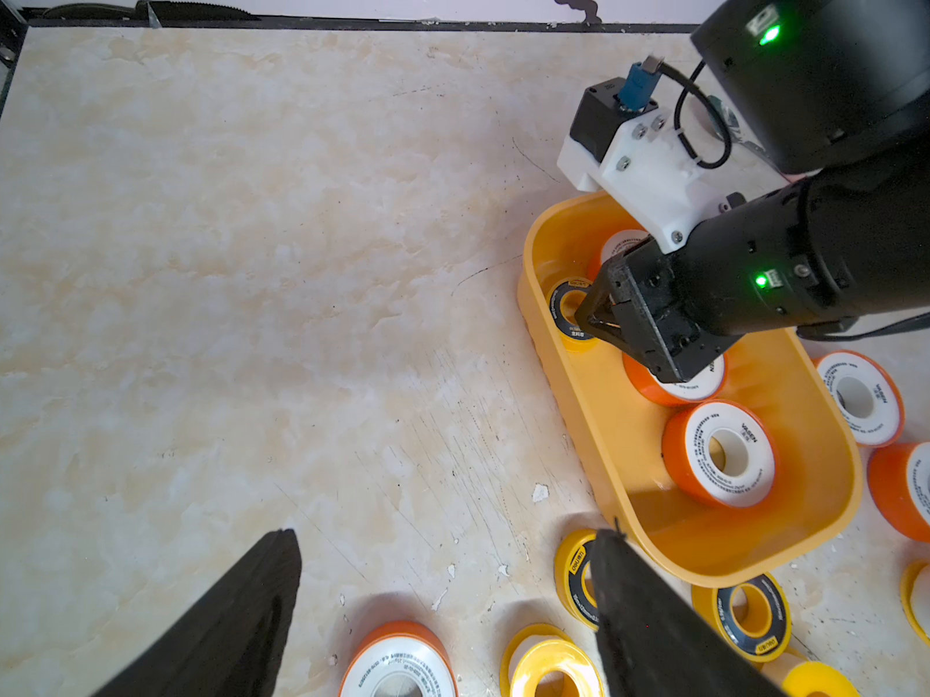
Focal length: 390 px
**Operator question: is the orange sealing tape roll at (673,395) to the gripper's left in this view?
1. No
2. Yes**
1. No

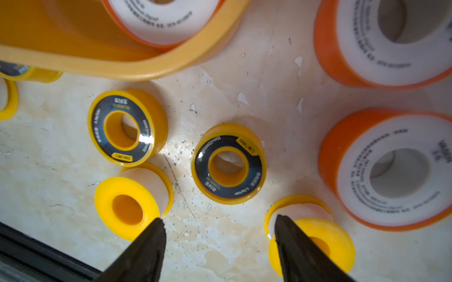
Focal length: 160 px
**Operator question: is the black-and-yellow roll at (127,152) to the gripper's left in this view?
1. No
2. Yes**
2. Yes

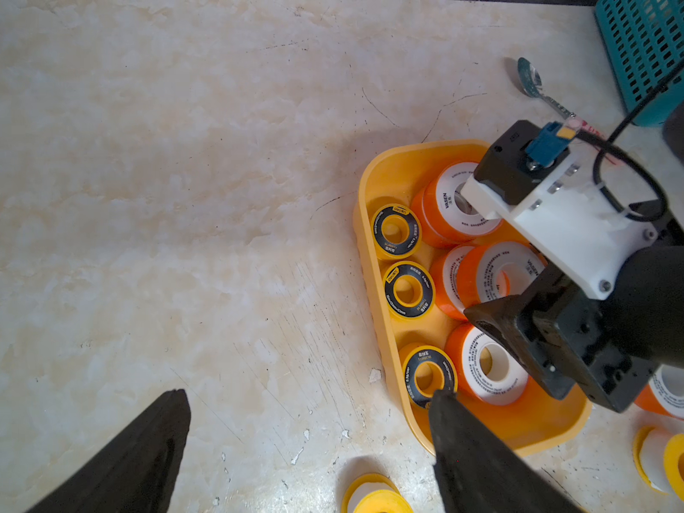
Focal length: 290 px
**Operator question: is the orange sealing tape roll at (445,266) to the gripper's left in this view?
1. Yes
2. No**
2. No

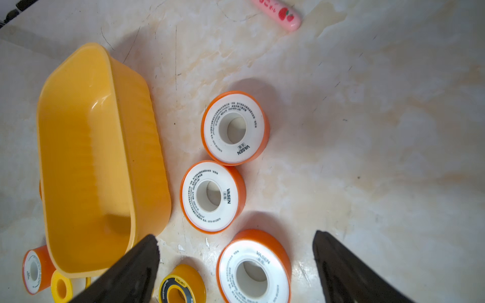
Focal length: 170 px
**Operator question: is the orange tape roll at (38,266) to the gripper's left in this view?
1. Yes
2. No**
1. Yes

